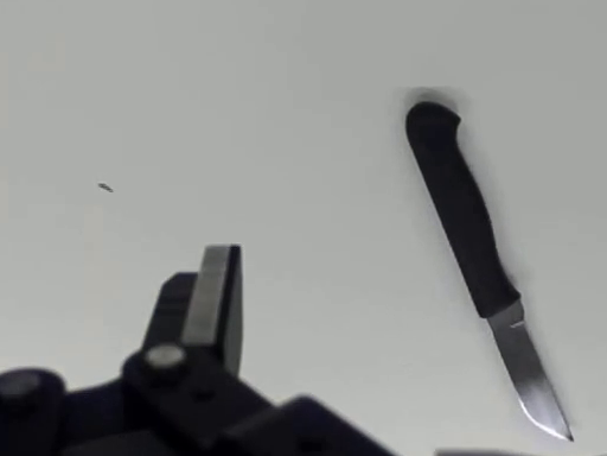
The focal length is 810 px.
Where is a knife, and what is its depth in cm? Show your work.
Location: (494, 283)
Opposite edges: (423, 99), (540, 428)
Apparent size = sqrt((540 - 423)^2 + (428 - 99)^2) = 349 px
Actual size ≈ 16.6 cm
Distance = focal length * actual size / apparent size = 810 * 16.6 / 349 = 38.5 cm
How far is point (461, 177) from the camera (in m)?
0.361
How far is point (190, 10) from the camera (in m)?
0.367
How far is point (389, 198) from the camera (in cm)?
37.3
